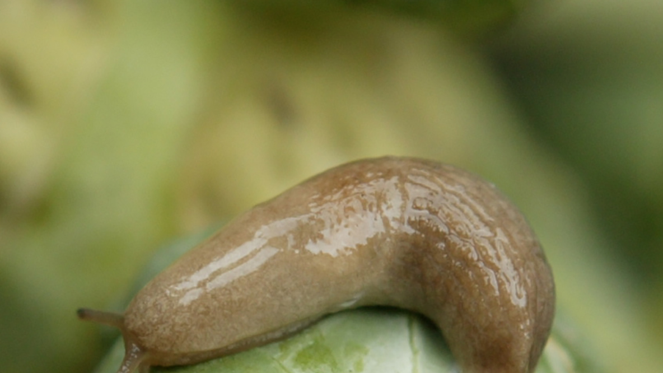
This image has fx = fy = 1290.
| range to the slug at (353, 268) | 7 centimeters. |
